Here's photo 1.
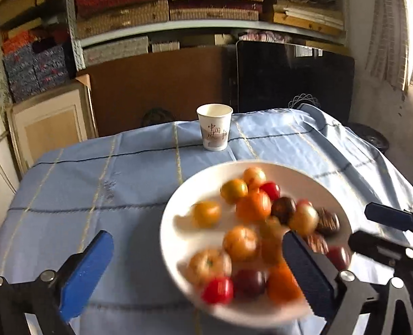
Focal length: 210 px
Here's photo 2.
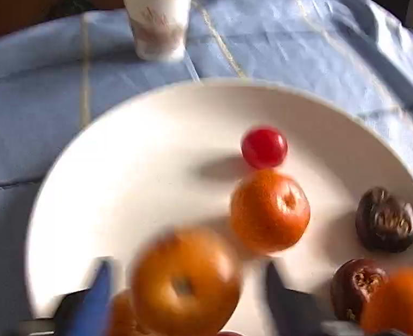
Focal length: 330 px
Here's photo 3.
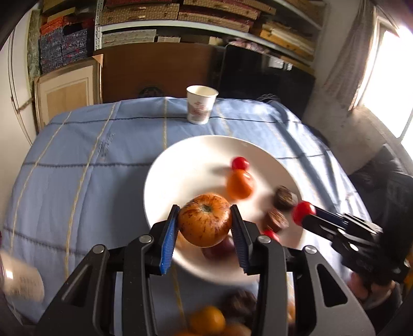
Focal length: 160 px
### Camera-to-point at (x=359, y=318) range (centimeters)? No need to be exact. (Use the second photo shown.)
Roughly 15 centimetres from the viewpoint.

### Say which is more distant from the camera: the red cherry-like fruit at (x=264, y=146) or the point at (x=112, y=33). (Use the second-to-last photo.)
My answer is the point at (x=112, y=33).

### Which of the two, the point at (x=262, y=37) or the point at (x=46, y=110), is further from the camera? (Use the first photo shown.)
The point at (x=262, y=37) is more distant.

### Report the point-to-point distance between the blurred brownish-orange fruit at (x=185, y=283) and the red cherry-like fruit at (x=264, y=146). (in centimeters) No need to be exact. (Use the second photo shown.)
Roughly 13 centimetres.

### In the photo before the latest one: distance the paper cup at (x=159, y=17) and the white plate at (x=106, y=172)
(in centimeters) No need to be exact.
Approximately 17 centimetres.

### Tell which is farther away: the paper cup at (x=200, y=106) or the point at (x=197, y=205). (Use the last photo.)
The paper cup at (x=200, y=106) sits farther back.

